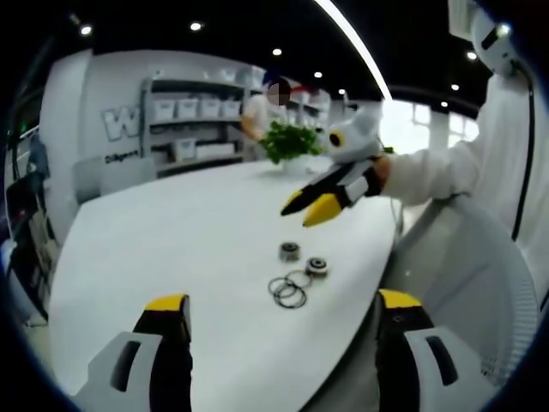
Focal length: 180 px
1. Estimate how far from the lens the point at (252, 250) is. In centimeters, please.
36.0 centimeters.
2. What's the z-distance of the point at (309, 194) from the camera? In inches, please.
10.7 inches.
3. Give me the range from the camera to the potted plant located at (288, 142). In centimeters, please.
90.2 centimeters.
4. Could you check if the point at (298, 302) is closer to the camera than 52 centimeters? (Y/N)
Y.
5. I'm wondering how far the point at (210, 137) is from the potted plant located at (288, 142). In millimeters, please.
2355 millimeters.
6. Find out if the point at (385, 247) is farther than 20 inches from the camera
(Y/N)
N.
